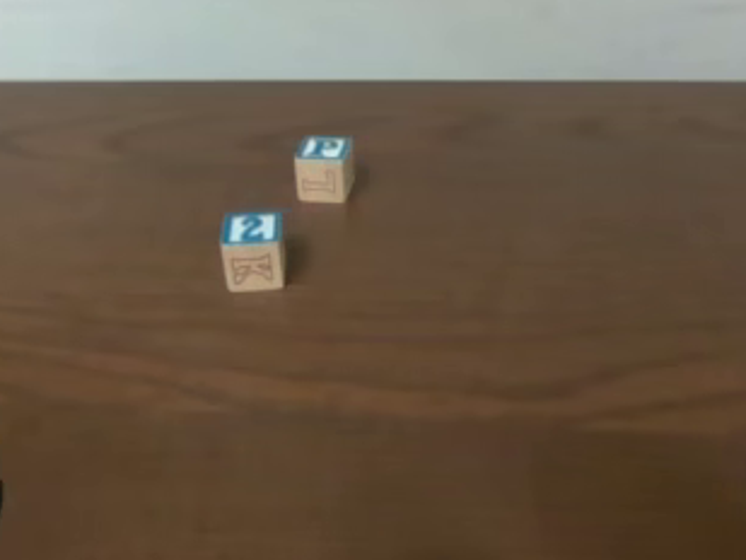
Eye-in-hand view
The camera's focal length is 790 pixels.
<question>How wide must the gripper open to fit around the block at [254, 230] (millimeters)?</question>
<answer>30 mm</answer>
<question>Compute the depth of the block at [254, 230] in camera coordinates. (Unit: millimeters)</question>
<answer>402 mm</answer>
